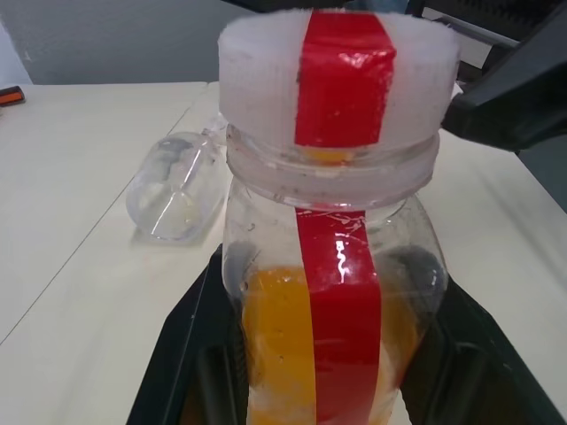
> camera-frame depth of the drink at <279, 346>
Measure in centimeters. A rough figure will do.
6 cm
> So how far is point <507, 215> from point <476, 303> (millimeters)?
260 mm
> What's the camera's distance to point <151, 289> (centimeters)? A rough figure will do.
24 cm
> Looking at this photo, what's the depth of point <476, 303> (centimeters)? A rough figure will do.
7 cm
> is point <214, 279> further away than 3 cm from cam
Yes
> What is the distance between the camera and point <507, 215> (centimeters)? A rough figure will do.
28 cm
